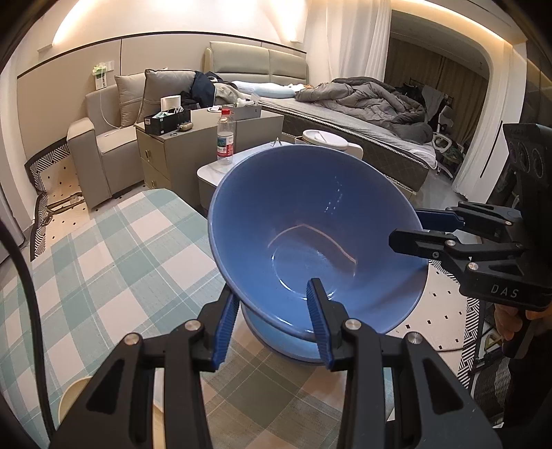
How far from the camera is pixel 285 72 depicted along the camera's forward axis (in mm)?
2445

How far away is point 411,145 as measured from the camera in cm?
112.3

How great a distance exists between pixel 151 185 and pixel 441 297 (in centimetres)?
165.8

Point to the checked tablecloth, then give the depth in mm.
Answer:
[120, 259], 318 mm

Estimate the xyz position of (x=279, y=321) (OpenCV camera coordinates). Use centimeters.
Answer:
(0.3, 4.4, 9.5)

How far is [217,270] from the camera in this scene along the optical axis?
13.39 inches

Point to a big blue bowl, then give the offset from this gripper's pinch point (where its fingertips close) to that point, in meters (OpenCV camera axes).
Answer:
(310, 214), offset (0.036, -0.049, 0.075)

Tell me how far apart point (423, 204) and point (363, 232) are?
6.692ft

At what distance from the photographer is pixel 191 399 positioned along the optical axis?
4.1 cm

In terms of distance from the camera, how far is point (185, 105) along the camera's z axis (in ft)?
3.997

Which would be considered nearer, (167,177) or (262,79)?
(167,177)

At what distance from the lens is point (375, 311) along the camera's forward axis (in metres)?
0.135

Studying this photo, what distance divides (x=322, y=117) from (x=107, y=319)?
161.0cm

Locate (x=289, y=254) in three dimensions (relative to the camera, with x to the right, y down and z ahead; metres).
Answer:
(0.014, 0.023, 0.194)

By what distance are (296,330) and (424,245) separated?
0.339 ft

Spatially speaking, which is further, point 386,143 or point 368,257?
point 386,143

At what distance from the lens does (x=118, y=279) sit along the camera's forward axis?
28.7 centimetres

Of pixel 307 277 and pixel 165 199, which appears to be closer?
pixel 307 277

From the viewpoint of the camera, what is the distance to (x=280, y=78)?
2444 millimetres
